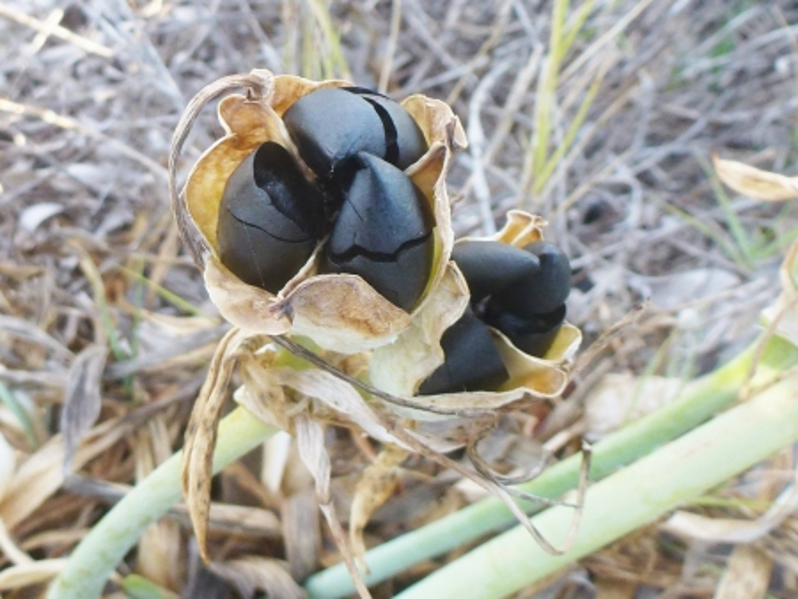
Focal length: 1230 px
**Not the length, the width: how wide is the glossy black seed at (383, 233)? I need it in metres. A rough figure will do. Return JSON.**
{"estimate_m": 0.01}

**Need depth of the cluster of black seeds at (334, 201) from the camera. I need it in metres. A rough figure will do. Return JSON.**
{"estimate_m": 0.10}

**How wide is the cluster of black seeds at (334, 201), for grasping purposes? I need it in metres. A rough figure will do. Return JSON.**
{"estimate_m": 0.02}

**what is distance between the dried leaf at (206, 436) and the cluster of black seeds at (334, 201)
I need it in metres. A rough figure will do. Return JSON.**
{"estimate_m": 0.03}

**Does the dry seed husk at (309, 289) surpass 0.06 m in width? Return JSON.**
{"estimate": false}

